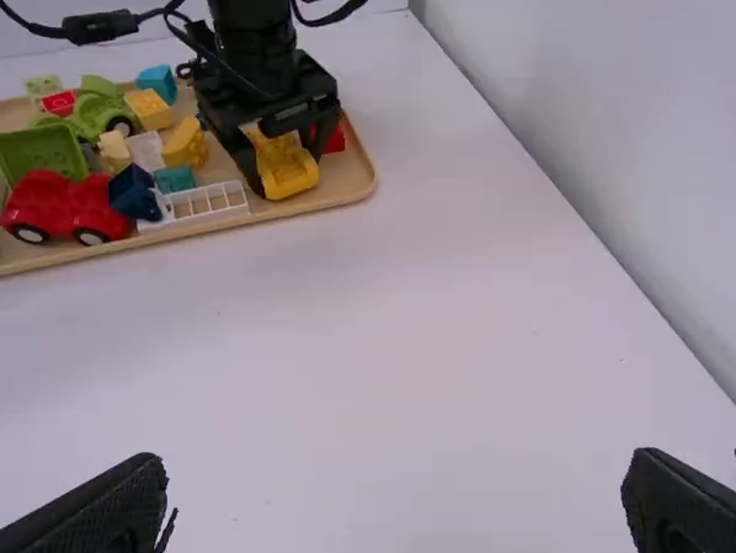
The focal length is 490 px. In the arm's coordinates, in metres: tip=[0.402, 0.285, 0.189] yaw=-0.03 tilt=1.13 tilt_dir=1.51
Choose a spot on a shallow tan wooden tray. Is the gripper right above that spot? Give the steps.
Shallow tan wooden tray: pixel (352, 195)
Where the gripper would land: below the image
Gap right in the image ≈ -0.031 m
Gap up in the image ≈ 0.338 m
Image right, in the arm's axes = (cos(yaw), sin(yaw)) = (cos(-0.03), sin(-0.03)) = (1.000, -0.030)
Image up, in the arm's axes = (-sin(yaw), cos(yaw)) = (0.030, 1.000)
Move = gap right · image right + gap up · image up = -0.031 · (1.000, -0.030) + 0.338 · (0.030, 1.000) = (-0.021, 0.339) m
New position = tip + move = (0.402, 0.285) + (-0.021, 0.339) = (0.381, 0.624) m
Length of the move = √((-0.021)² + 0.339²) = 0.340 m
Lined up (within 0.02 m)? 0.340 ≥ 0.02, so no
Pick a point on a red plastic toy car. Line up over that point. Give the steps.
Red plastic toy car: pixel (62, 209)
Where the gripper would land: below the image
Gap right in the image ≈ -0.269 m
Gap up in the image ≈ 0.277 m
Image right, in the arm's axes = (cos(yaw), sin(yaw)) = (cos(-0.03), sin(-0.03)) = (1.000, -0.030)
Image up, in the arm's axes = (-sin(yaw), cos(yaw)) = (0.030, 1.000)
Move = gap right · image right + gap up · image up = -0.269 · (1.000, -0.030) + 0.277 · (0.030, 1.000) = (-0.261, 0.285) m
New position = tip + move = (0.402, 0.285) + (-0.261, 0.285) = (0.141, 0.570) m
Length of the move = √((-0.261)² + 0.285²) = 0.386 m
Lined up before the move (within 0.02 m)? 0.386 ≥ 0.02, so no
